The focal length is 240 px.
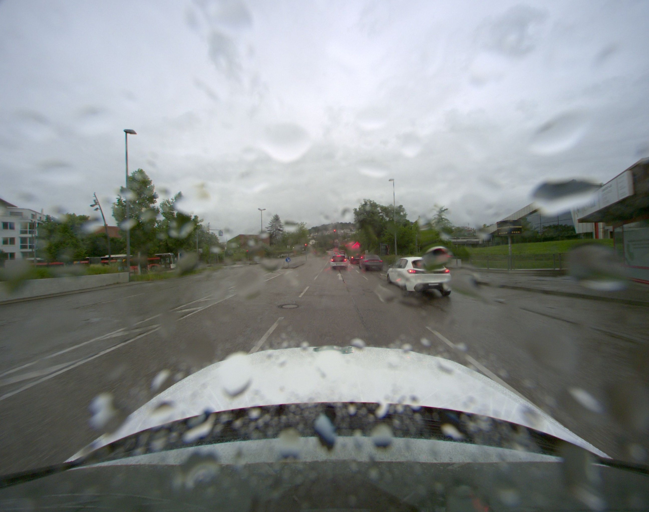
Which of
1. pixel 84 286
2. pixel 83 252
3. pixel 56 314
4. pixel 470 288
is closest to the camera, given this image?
pixel 56 314

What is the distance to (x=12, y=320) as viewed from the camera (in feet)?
20.4

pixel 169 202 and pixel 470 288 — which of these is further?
pixel 169 202

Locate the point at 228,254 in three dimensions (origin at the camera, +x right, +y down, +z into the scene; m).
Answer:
(-27.77, -0.05, 67.32)

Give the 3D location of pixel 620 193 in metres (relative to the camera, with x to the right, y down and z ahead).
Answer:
(9.81, -2.03, 8.18)

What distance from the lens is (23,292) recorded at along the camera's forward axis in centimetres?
943

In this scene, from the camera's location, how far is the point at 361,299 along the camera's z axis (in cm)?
825

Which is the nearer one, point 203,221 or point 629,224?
point 629,224

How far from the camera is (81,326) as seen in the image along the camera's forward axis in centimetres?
560

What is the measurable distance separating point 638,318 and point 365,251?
54.3m

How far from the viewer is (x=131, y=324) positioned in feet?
18.5

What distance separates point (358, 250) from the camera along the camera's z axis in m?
70.7

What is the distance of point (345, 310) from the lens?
6.72 meters

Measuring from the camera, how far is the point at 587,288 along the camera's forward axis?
324 inches

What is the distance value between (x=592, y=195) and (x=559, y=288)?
5462 mm

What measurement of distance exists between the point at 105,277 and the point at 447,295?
17392mm

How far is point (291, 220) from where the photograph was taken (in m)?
27.3

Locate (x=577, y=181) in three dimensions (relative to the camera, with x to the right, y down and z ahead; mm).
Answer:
(53756, -15568, 52600)

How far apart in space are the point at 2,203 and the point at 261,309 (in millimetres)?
81126

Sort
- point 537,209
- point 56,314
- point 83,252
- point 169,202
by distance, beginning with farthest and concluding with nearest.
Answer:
point 537,209, point 83,252, point 169,202, point 56,314

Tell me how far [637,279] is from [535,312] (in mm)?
8392

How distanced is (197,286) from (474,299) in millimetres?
12972

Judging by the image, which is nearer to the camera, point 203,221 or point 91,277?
point 91,277
